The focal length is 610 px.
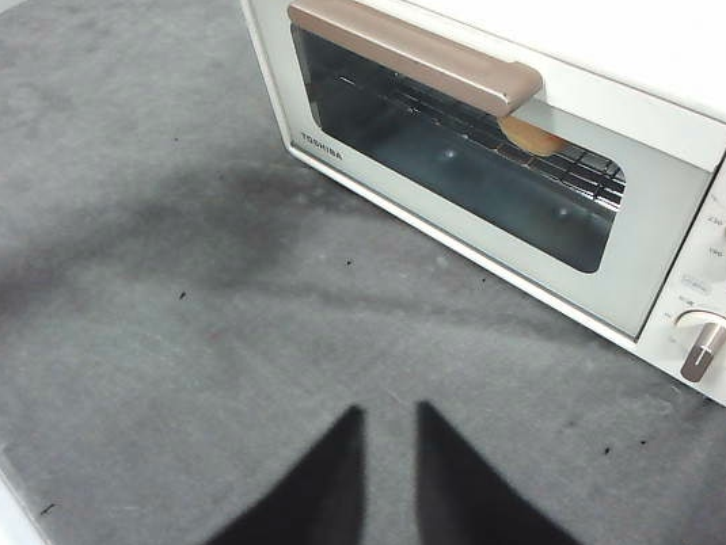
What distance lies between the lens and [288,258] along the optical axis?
46.6 cm

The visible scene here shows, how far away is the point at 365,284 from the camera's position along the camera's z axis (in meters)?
0.44

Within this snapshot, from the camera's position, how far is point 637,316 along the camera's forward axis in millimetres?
332

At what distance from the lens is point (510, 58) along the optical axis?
27.6cm

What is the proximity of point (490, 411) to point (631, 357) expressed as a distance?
98 millimetres

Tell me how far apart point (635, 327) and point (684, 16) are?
0.17m

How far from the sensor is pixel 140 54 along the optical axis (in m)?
0.65

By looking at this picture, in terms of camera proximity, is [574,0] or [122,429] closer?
[574,0]

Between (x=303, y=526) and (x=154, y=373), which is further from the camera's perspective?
(x=154, y=373)

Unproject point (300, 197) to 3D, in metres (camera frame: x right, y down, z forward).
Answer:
(-0.051, -0.061, 0.501)

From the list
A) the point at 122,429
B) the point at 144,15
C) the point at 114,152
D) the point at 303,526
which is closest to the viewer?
the point at 303,526

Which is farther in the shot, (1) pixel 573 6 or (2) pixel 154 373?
(2) pixel 154 373

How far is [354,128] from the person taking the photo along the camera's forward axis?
456 mm

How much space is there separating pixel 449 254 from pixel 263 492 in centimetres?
20.7

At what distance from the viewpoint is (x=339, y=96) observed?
0.45 meters

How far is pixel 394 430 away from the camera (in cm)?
37.7

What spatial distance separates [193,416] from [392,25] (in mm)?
266

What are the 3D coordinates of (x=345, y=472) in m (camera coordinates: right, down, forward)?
(-0.003, 0.031, 0.094)

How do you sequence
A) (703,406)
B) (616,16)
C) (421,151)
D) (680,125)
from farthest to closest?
(421,151) > (703,406) > (616,16) > (680,125)

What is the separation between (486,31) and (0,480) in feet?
1.26

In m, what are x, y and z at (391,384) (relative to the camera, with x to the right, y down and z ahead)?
(0.019, 0.073, 0.395)

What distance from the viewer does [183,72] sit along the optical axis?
621 mm

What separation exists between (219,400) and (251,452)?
4.4 centimetres
